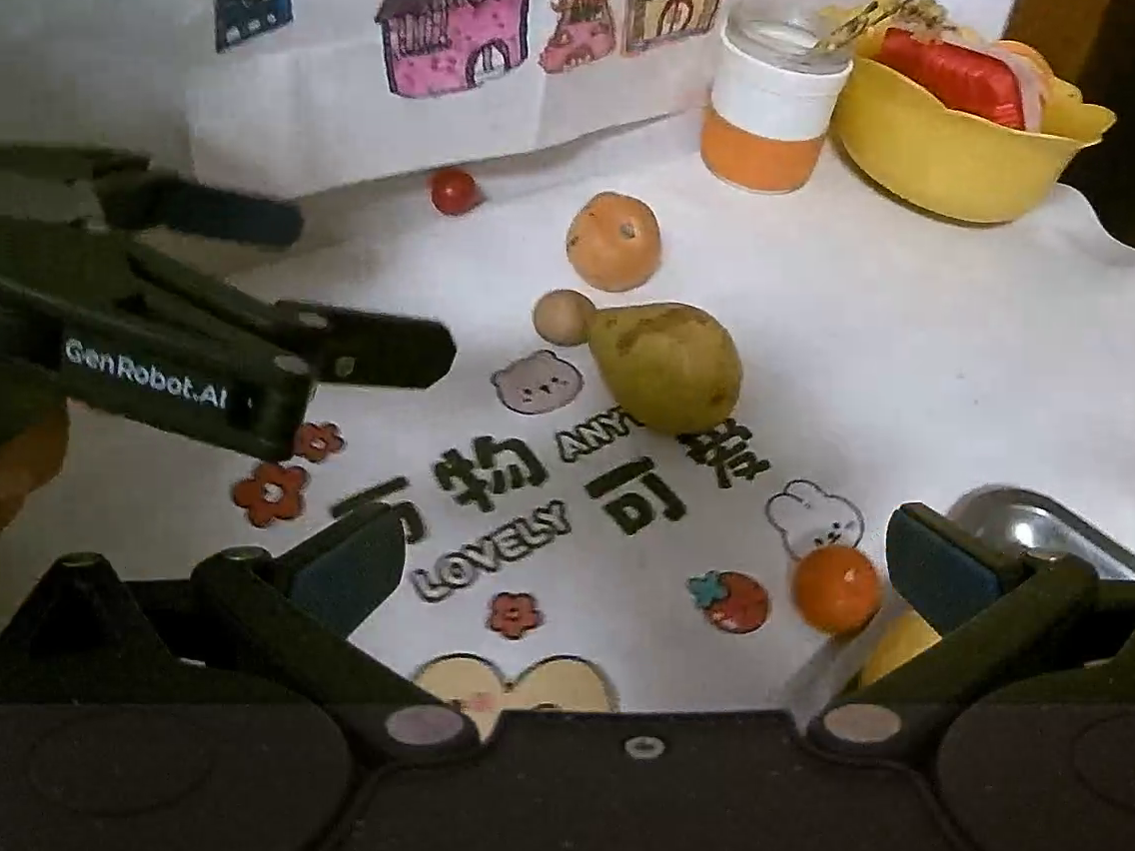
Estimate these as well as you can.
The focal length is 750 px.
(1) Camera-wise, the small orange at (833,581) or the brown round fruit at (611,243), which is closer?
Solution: the small orange
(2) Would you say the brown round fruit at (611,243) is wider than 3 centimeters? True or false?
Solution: true
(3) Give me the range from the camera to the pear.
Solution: 28.5 centimeters
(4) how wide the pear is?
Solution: 5.5 centimeters
